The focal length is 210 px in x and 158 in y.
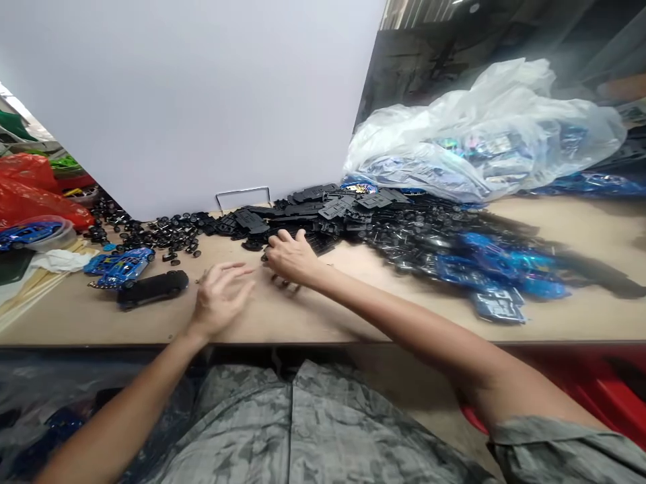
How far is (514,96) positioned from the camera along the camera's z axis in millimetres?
789

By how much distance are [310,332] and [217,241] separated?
1.102 ft

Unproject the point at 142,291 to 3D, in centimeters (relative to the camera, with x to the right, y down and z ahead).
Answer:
(-32.9, 12.3, 31.6)

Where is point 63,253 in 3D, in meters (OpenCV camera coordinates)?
(-0.574, 0.035, 0.335)

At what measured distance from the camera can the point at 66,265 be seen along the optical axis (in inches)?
12.89

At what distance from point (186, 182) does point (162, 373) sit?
0.56 meters

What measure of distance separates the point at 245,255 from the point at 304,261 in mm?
178

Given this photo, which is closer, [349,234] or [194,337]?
[194,337]

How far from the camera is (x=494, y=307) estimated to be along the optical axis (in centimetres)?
45.3

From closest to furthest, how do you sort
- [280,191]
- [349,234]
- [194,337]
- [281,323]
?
[194,337], [281,323], [349,234], [280,191]

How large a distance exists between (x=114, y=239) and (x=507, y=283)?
2.833ft

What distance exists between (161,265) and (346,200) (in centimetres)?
49.7

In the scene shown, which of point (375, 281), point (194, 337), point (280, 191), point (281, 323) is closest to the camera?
point (194, 337)

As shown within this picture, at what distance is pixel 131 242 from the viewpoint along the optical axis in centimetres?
42.2

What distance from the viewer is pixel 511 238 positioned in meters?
0.59

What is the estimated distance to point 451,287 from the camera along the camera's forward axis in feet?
1.58

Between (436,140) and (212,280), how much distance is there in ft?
2.69

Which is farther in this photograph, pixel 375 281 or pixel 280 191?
pixel 280 191

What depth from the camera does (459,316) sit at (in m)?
0.43

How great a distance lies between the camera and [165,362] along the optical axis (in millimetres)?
229

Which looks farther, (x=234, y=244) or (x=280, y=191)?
(x=280, y=191)

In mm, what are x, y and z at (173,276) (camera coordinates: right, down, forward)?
(-289, 91, 350)

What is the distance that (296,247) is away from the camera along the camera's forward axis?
354 millimetres
